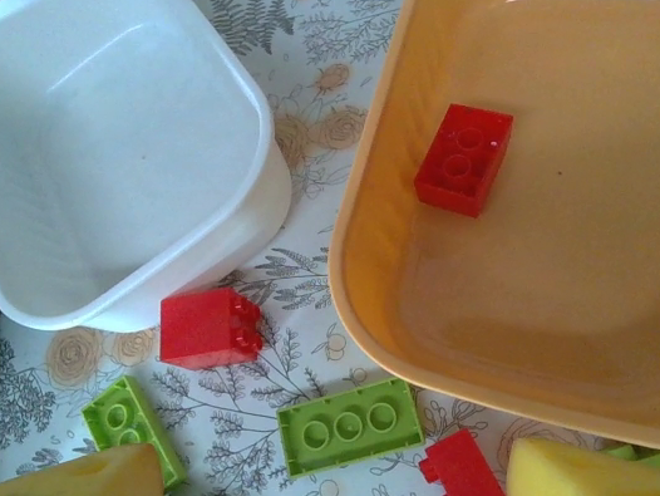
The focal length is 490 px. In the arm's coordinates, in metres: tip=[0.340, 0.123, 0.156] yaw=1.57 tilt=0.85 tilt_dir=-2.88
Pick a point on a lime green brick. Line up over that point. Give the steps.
Lime green brick: at (370, 421)
Where the gripper would land: (419, 467)
Gap right in the image ~ -0.019 m
Gap up in the image ~ 0.020 m
Image right, in the arm's axes = (cos(yaw), sin(yaw)) = (cos(1.57), sin(1.57)) = (0.001, 1.000)
Image up, in the arm's axes = (-sin(yaw), cos(yaw)) = (-1.000, 0.001)
Move = gap right * image right + gap up * image up = -0.019 * (0.001, 1.000) + 0.020 * (-1.000, 0.001) = (-0.020, -0.019) m
Target = tip + move = (0.340, 0.123) + (-0.020, -0.019) = (0.320, 0.104) m
Length of the move = sqrt((-0.020)**2 + (-0.019)**2) = 0.028 m
Lined up already (within 0.02 m)? 0.028 >= 0.02, so no
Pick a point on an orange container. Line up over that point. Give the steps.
Orange container: at (569, 308)
Where the gripper would land: (419, 467)
Gap right in the image ~ 0.073 m
Gap up in the image ~ 0.066 m
Image right, in the arm's axes = (cos(yaw), sin(yaw)) = (cos(1.57), sin(1.57)) = (0.001, 1.000)
Image up, in the arm's axes = (-sin(yaw), cos(yaw)) = (-1.000, 0.001)
Move = gap right * image right + gap up * image up = 0.073 * (0.001, 1.000) + 0.066 * (-1.000, 0.001) = (-0.066, 0.073) m
Target = tip + move = (0.340, 0.123) + (-0.066, 0.073) = (0.274, 0.196) m
Length of the move = sqrt((-0.066)**2 + 0.073**2) = 0.098 m
Lined up already (within 0.02 m)? 0.098 >= 0.02, so no
